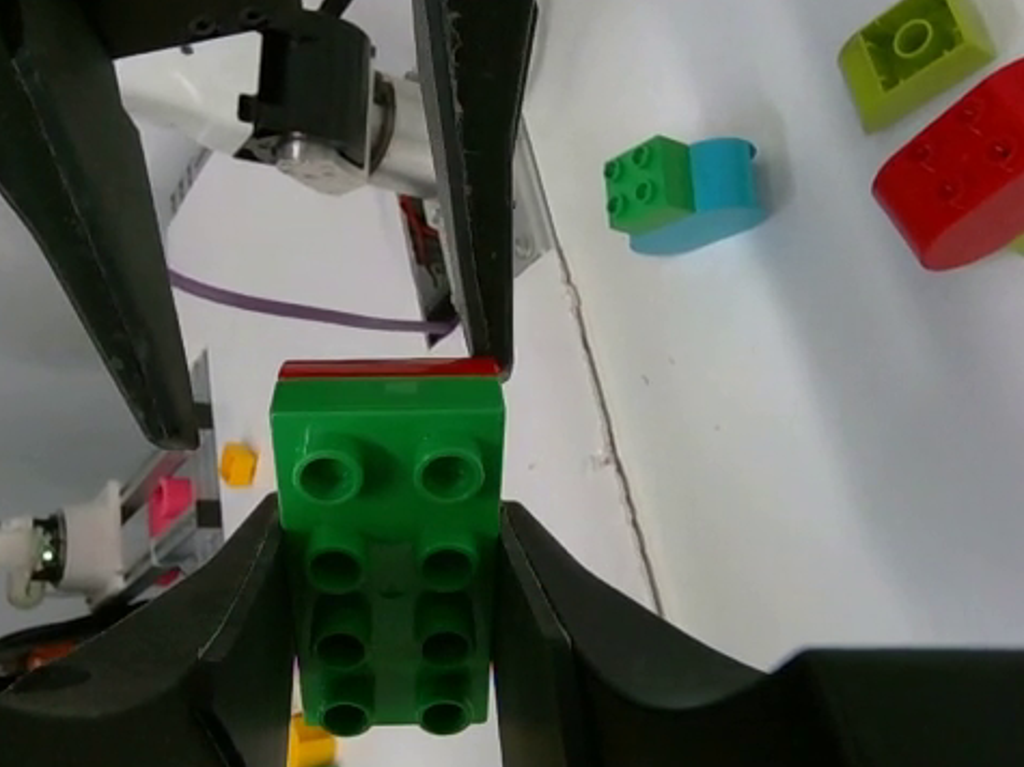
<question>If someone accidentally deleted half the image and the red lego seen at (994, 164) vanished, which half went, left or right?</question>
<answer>right</answer>
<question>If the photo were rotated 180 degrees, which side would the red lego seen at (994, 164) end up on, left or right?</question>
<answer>left</answer>
